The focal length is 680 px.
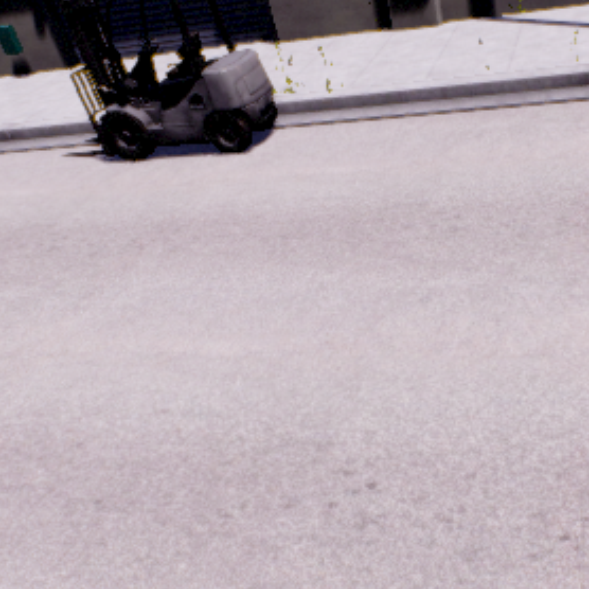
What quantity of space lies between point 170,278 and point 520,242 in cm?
368

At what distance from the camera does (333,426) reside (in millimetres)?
4933

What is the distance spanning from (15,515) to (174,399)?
4.51 feet

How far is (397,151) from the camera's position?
9156 mm

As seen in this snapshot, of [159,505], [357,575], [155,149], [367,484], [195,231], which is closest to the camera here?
[357,575]

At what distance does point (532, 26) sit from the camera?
11865 mm

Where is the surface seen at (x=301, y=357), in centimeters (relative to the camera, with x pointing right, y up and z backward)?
(10, -54, -578)

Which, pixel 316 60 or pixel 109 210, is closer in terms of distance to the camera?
pixel 109 210

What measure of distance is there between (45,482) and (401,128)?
679 centimetres

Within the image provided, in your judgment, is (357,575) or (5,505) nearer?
(357,575)

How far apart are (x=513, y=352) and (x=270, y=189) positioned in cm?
479

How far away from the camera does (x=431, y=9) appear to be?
43.2 ft

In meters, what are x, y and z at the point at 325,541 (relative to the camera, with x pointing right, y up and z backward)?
(0.20, -1.52, -4.08)

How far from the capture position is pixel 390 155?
9080mm

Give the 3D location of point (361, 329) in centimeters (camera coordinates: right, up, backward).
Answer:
(61, -32, -589)

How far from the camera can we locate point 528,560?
3.52 meters

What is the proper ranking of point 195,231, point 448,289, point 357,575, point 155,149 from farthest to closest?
point 155,149
point 195,231
point 448,289
point 357,575

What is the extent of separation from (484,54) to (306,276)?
20.8 feet

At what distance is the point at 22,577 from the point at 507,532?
3088 mm

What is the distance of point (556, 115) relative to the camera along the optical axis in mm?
8917

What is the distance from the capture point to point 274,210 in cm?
847

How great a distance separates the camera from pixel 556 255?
19.9ft

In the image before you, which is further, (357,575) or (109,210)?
(109,210)
